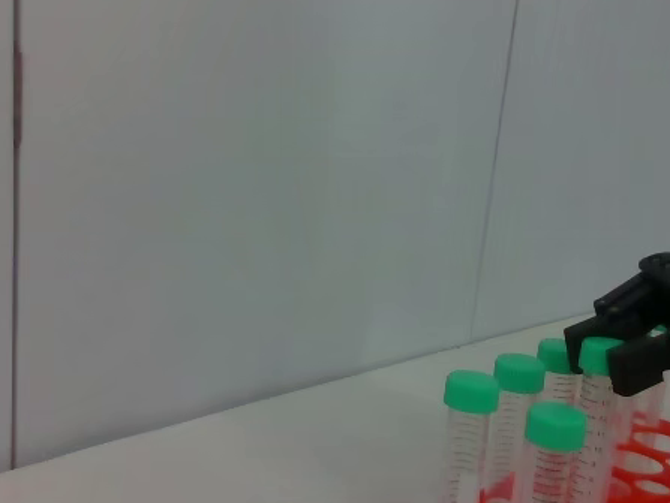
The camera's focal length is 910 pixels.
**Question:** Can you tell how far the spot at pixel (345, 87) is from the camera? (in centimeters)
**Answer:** approx. 59.7 cm

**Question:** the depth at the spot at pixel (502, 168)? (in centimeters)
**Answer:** approx. 72.6 cm

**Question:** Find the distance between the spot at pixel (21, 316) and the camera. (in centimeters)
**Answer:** approx. 48.6 cm

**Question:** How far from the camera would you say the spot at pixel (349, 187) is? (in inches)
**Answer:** approx. 24.4 in

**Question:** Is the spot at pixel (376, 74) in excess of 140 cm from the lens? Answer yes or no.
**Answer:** no

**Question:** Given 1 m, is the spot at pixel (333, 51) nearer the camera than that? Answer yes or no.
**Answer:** yes

